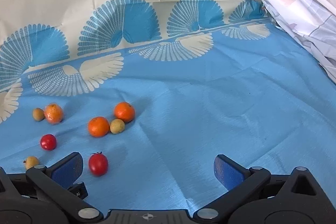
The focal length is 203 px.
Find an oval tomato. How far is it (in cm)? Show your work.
Location: (98, 163)
Edge pixels: (94, 153), (102, 175)
Size in the image = √((102 − 94)² + (175 − 153)²) = 23 px
True size ≈ 3.4 cm
Depth = focal length × true size ÷ size in the image = 203 × 3.4 ÷ 23 = 30.0 cm
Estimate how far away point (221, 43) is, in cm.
56.8
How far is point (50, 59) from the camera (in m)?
0.474
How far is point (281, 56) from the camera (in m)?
0.487
